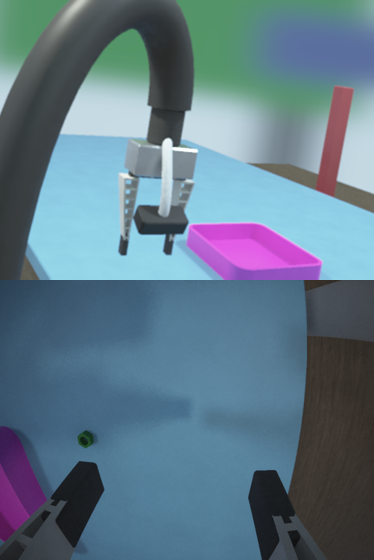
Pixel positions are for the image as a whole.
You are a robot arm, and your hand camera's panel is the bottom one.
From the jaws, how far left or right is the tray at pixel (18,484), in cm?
Left 18.5 cm
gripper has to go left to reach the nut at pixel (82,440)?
Yep
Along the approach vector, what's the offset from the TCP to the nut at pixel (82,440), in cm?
About 7.7 cm
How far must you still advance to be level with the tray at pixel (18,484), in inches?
About 1.8 in
